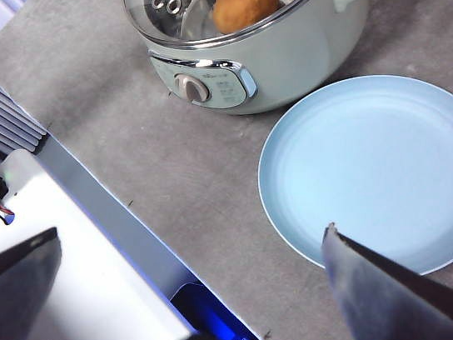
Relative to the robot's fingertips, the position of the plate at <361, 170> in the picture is higher.
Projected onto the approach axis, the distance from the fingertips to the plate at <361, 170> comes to 0.221 m.
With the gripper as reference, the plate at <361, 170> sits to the right.
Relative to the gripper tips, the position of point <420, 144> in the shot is higher.
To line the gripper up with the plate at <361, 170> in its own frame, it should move 0.163 m right and 0.064 m down.
